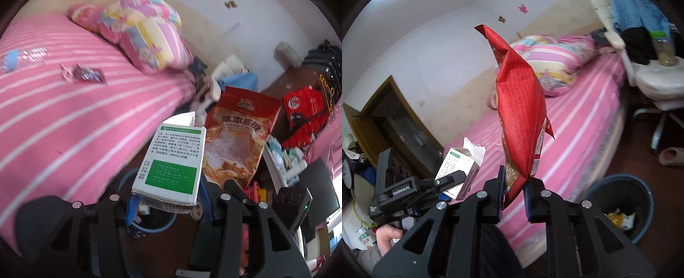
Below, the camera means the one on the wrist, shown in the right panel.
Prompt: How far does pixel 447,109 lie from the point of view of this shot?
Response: 1.80m

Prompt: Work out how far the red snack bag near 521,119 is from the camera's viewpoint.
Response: 0.09m

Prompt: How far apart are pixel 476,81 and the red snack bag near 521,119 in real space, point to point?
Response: 2.15m

